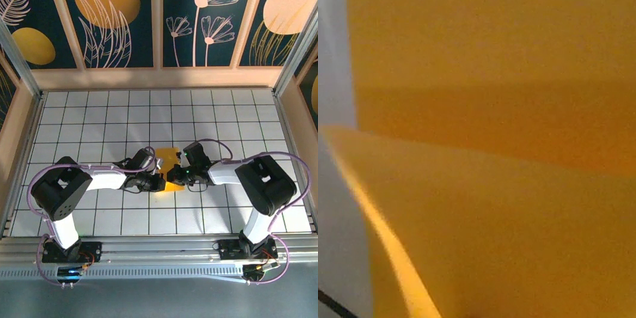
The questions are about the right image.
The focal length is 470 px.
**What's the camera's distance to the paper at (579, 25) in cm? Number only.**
6.9

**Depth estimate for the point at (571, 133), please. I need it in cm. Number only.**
7.2

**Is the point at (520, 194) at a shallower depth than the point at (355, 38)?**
yes

